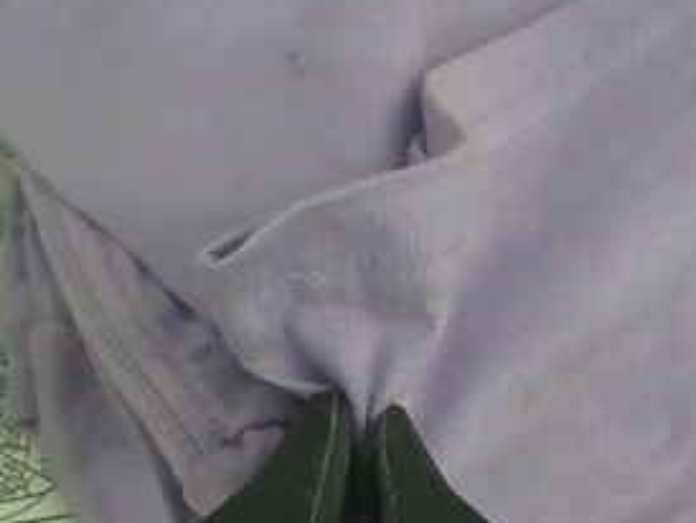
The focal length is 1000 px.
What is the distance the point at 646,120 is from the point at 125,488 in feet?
0.47

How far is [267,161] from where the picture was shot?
0.21m

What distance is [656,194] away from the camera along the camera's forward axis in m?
0.23

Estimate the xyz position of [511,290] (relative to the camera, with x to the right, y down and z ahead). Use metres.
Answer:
(0.036, 0.006, 0.216)

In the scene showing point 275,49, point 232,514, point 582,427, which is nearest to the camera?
point 232,514

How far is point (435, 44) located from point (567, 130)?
0.04 metres

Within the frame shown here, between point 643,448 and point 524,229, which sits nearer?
point 524,229

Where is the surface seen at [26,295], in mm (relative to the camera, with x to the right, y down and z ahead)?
(-69, 7, 214)

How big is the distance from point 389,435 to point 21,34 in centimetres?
12.9

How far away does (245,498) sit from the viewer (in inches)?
3.99

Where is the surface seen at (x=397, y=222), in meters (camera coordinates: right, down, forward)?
(0.008, -0.006, 0.165)

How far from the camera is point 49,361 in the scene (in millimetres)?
210

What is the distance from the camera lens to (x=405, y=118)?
22.5 centimetres

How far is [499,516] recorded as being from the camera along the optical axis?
0.24 metres

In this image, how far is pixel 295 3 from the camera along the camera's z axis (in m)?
0.22

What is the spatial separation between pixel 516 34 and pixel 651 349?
3.47 inches

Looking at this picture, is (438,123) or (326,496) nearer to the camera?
(326,496)

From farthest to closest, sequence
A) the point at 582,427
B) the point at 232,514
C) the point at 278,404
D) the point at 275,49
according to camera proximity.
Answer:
the point at 582,427, the point at 275,49, the point at 278,404, the point at 232,514

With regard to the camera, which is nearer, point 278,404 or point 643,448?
point 278,404

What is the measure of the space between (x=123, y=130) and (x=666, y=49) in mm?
129

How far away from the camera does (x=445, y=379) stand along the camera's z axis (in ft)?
0.67

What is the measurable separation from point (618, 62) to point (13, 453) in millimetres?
166

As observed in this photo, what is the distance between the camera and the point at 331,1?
220 mm
